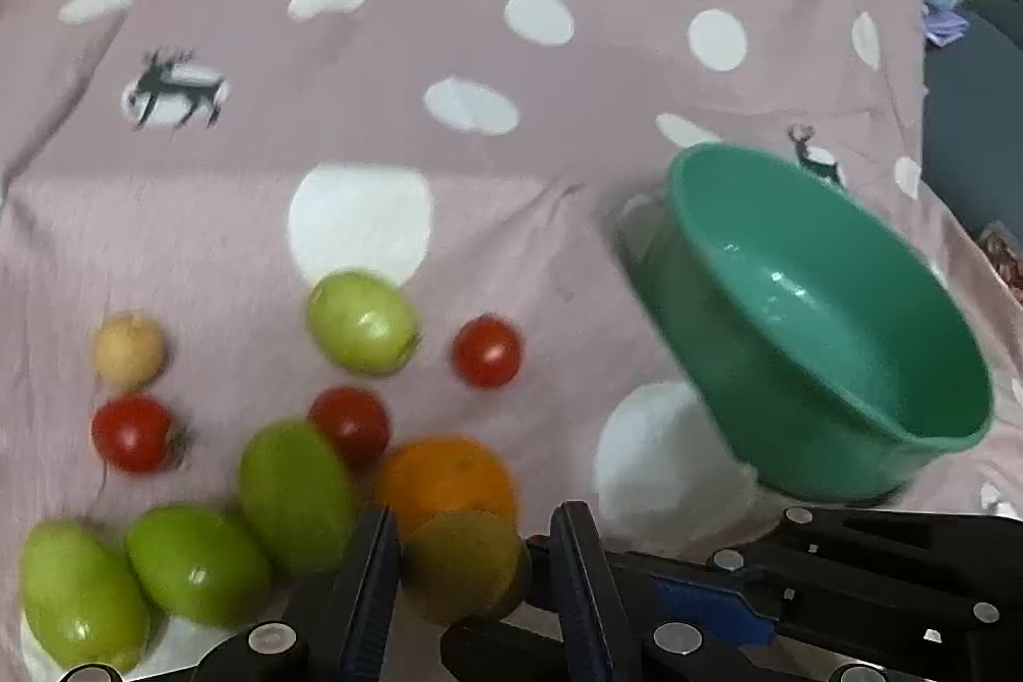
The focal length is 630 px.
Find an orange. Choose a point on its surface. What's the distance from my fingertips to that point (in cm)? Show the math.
Where the fingertips would meet: at (478, 521), depth ≈ 13.1 cm
Orange: at (447, 473), depth ≈ 17.8 cm
Ahead = object depth − fingertip depth = 17.8 − 13.1 = 4.7 cm
Right of the fingertips ≈ -0.9 cm
Down from the fingertips ≈ -0.2 cm
Total distance = √(ahead² + right² + down²) = √(4.7² + (-0.9)² + (-0.2)²) = 4.8 cm
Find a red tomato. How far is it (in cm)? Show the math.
Location: (487, 354)
Edge pixels: (488, 315), (488, 388)
Size in the image = 388 − 315 = 73 px
Real size ≈ 2.9 cm
Depth = focal length × real size ÷ size in the image = 630 × 2.9 ÷ 73 = 25.0 cm
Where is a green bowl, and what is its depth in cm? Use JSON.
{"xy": [827, 404], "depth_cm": 20.0}
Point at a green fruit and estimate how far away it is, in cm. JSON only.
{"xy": [199, 564], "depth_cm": 14.8}
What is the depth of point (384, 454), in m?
0.22
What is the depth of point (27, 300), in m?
0.19
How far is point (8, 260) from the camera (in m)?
0.19
